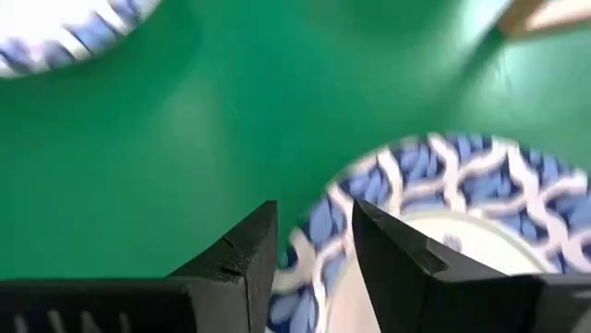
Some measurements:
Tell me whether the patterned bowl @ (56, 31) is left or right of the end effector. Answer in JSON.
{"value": "left"}
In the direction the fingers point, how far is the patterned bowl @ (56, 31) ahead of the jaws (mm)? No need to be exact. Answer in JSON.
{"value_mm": 65}
